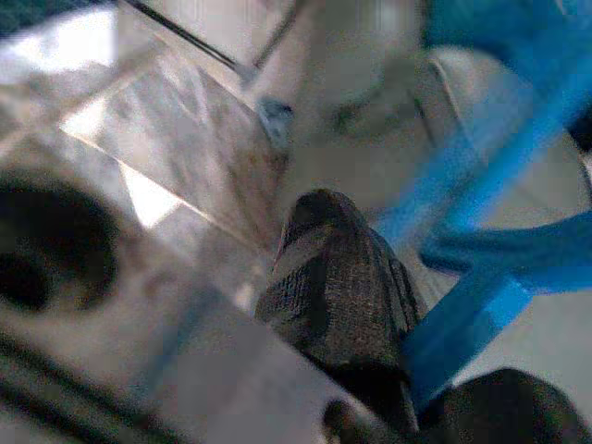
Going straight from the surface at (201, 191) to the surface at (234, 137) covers 5.6 in.
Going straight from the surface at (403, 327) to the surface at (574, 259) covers 1.2 in.
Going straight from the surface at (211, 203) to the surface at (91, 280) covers 28.4 in.
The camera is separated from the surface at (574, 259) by 2.5 in.
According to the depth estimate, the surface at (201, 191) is 30.2 in from the camera.
